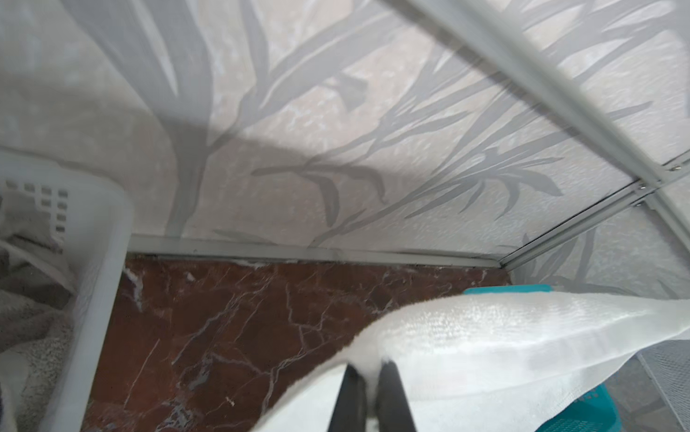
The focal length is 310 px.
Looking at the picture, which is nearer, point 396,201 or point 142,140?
point 142,140

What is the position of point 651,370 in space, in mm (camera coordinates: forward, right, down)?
(532, 564, 263)

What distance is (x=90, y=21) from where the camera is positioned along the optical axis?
0.223m

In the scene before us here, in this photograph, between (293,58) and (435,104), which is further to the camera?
(435,104)

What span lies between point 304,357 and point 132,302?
0.207m

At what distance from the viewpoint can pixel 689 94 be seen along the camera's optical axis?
16.42 inches

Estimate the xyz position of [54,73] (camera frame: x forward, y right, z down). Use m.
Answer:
(0.248, -0.210, -0.098)

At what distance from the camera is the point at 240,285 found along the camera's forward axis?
435 millimetres

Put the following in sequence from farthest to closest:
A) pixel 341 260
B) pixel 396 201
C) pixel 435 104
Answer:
pixel 341 260, pixel 396 201, pixel 435 104

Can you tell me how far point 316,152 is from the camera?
0.371 meters

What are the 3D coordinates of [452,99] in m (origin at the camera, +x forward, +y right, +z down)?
(0.343, 0.124, -0.125)

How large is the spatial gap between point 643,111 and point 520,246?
446mm

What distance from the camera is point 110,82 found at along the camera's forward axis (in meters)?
0.261

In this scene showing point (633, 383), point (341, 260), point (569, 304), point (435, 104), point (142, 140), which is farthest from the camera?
point (633, 383)

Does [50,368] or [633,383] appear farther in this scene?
[633,383]

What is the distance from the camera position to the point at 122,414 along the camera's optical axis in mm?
322

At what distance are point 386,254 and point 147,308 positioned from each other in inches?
15.48

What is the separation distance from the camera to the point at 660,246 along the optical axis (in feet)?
1.959

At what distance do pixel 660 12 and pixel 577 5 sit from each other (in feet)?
0.381

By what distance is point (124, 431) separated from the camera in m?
0.317

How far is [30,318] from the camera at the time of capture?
10.57 inches

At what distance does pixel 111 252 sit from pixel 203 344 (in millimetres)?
150

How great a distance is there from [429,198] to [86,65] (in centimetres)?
43.3
